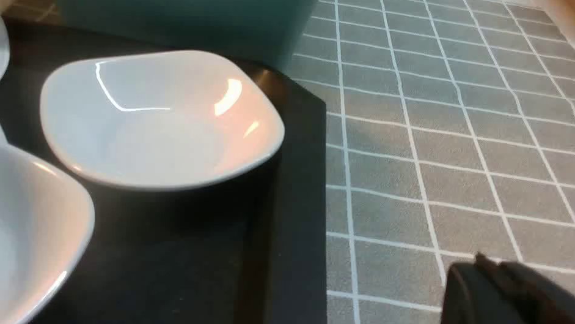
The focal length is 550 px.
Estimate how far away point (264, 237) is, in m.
0.283
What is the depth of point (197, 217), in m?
0.313
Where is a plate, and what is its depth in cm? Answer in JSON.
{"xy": [162, 121], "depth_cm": 36.2}
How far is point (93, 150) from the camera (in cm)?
32.4
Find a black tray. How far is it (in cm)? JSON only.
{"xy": [195, 290], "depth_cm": 27.4}
